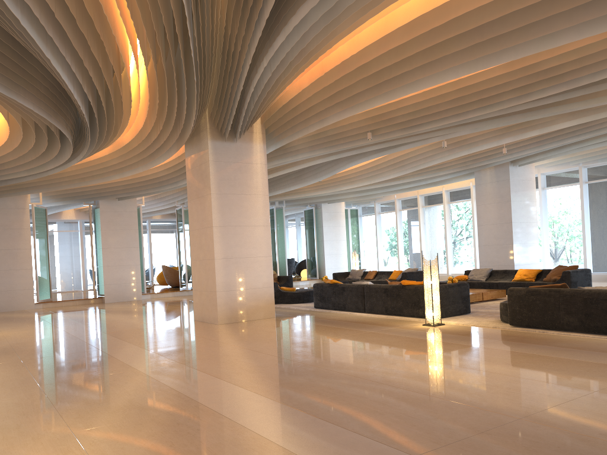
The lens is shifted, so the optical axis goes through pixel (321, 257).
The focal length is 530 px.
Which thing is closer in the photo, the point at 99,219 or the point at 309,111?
the point at 309,111

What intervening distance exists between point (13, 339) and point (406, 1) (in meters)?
8.56

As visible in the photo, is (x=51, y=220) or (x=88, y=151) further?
(x=51, y=220)

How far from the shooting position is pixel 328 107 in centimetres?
899

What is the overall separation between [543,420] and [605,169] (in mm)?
14345

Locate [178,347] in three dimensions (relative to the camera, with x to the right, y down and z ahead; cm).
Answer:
(-206, 129, 754)

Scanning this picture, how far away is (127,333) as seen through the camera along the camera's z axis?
370 inches

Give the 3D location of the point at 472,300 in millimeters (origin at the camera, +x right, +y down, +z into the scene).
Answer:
(3187, 904, 11094)

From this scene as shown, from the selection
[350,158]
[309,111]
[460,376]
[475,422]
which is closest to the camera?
[475,422]

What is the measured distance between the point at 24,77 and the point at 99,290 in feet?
41.6

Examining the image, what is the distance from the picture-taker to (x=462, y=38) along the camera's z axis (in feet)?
21.4

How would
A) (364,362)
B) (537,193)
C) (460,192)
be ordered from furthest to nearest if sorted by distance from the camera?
(460,192) > (537,193) > (364,362)

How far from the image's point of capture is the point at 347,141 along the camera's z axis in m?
11.3

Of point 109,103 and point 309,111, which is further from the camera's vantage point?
point 109,103

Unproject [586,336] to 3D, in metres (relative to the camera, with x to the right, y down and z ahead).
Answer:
(3.33, 0.99, 6.61)

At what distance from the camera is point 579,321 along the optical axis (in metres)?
6.78

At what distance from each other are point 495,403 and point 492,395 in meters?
0.23

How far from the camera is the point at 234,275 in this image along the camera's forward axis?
33.5 ft

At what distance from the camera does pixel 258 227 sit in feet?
34.6

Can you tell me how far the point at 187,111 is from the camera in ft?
31.1

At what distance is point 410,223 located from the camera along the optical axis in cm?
2240

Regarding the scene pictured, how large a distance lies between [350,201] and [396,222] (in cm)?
282

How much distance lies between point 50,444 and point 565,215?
1639cm
